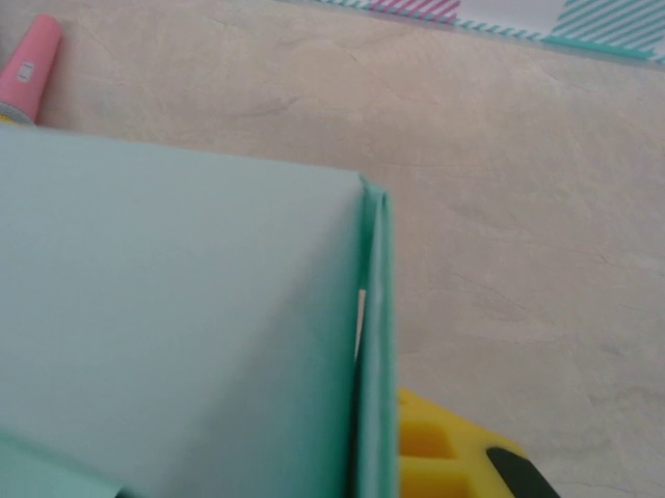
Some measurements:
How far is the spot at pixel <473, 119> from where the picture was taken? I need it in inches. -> 12.8 in
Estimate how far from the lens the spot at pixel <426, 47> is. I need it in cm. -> 36.3 cm
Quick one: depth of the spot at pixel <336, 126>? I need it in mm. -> 327 mm
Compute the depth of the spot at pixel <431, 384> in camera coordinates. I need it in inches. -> 9.4 in
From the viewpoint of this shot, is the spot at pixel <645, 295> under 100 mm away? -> no
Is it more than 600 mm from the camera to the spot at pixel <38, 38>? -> no
